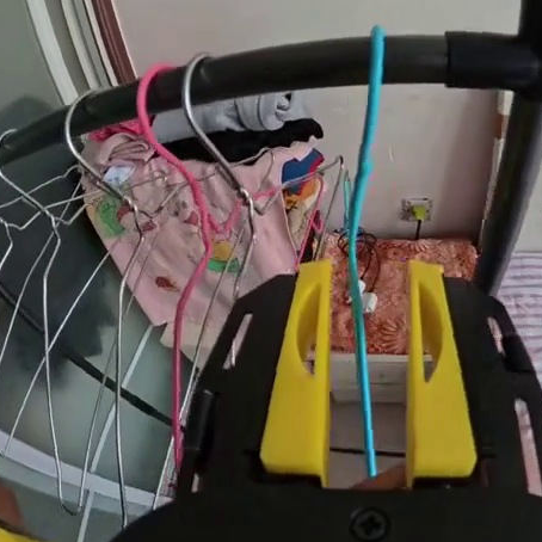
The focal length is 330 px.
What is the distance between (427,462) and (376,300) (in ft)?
3.10

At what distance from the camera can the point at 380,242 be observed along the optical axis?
1.14m

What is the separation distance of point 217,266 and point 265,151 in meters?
0.34

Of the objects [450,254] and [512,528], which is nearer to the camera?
[512,528]

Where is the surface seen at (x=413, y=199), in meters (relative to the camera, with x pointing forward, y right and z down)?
(1.037, 0.474, -0.244)

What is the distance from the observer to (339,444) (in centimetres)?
127.1

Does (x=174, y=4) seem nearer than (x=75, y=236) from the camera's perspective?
Yes

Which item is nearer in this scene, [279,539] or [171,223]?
[279,539]

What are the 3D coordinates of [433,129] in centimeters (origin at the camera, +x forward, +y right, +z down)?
(84.2, 45.9, -42.1)

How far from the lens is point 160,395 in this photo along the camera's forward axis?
1.34 meters

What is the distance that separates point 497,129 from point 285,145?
60.5cm

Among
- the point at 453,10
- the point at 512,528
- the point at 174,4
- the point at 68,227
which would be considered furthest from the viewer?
the point at 68,227

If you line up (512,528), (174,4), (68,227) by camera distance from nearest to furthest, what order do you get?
1. (512,528)
2. (174,4)
3. (68,227)

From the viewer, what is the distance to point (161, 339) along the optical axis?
127.2 cm

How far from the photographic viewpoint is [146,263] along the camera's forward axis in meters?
1.00

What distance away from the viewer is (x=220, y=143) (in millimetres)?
732

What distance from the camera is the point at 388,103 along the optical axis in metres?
0.82

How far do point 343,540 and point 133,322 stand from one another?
4.192 ft

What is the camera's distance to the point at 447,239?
1.09 meters

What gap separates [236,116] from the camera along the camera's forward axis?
0.70 m

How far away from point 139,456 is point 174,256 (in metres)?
0.85

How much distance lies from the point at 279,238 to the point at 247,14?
59.8cm

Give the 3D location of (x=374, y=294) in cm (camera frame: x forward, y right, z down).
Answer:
(96.8, 30.8, 7.1)
